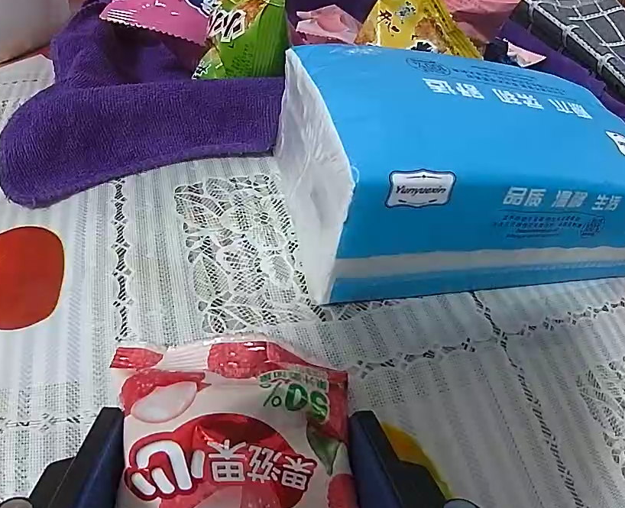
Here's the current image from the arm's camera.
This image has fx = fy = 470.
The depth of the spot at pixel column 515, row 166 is 12.7 cm.
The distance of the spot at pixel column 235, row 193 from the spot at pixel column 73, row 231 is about 6.6 cm.
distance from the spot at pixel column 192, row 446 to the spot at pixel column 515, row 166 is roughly 11.4 cm
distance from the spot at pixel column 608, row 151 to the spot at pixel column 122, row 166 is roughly 19.4 cm
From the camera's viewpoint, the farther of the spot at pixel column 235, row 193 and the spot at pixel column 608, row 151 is the spot at pixel column 235, row 193.
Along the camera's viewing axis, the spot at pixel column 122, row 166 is 18.5 cm out.
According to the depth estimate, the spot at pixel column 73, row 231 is 16.2 cm from the camera.
